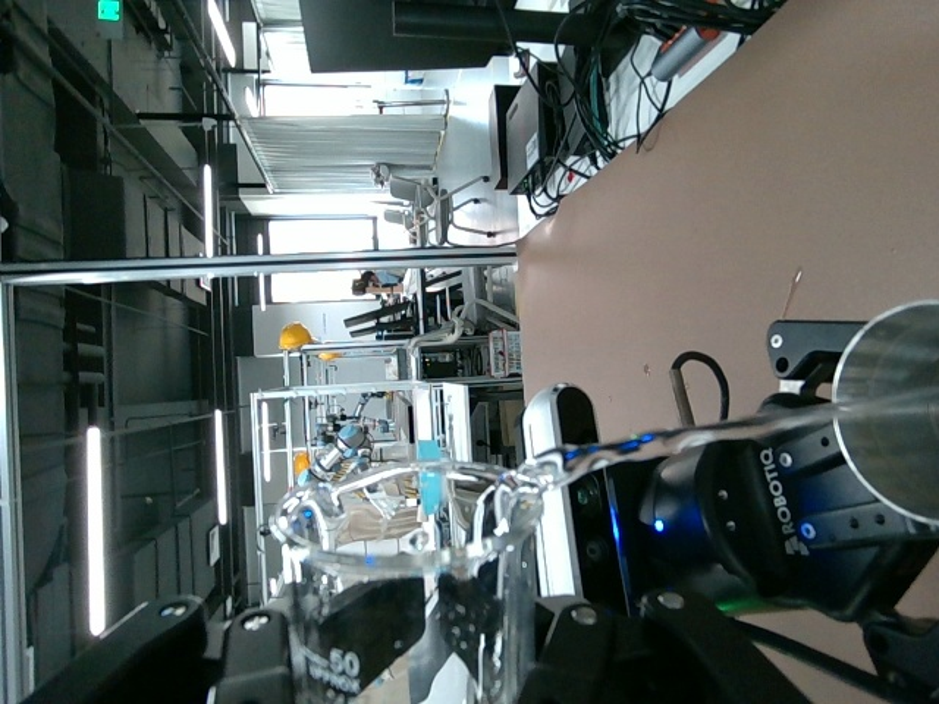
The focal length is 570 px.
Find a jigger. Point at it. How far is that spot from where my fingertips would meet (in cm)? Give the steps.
Where the fingertips would meet: pixel (435, 561), depth ≈ 16.4 cm
Jigger: pixel (900, 427), depth ≈ 15.4 cm
Ahead = object depth - fingertip depth = 15.4 - 16.4 = -1.0 cm
Right of the fingertips ≈ 12.8 cm
Down from the fingertips ≈ -4.0 cm
Total distance = √(ahead² + right² + down²) = √((-1.0)² + 12.8² + (-4.0)²) = 13.4 cm
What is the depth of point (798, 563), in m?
0.22
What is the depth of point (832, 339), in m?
0.21
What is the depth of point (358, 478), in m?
0.14
